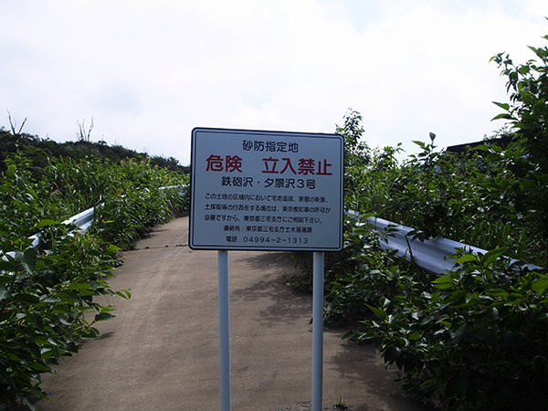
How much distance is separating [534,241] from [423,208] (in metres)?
0.94

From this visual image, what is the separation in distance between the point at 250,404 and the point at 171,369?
87 centimetres

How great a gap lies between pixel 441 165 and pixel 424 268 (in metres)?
1.01

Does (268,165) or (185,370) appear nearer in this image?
(268,165)

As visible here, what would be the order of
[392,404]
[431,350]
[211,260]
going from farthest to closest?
[211,260]
[392,404]
[431,350]

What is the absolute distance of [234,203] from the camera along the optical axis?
2889mm

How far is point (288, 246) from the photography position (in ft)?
9.59

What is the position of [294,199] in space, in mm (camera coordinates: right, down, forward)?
(130, -38, 2930)

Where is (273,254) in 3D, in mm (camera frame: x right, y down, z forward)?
(-8, 846, 7996)

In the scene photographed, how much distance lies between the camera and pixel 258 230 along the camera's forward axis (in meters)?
2.89

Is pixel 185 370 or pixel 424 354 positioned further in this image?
pixel 185 370

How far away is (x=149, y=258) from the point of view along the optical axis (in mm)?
7773

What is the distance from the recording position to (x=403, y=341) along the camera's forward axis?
104 inches

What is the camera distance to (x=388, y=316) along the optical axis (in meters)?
2.92

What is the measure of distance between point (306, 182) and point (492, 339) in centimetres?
137

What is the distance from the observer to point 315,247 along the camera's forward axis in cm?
296

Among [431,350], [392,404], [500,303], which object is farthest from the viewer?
[392,404]

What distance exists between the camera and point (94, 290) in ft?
13.3

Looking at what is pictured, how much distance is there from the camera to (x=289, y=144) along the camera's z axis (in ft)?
9.59

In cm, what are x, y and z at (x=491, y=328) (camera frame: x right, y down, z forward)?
(108, 61, 228)

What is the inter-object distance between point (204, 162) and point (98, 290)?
1947mm

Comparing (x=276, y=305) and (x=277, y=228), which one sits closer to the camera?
(x=277, y=228)

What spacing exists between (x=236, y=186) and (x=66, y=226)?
2.36 metres
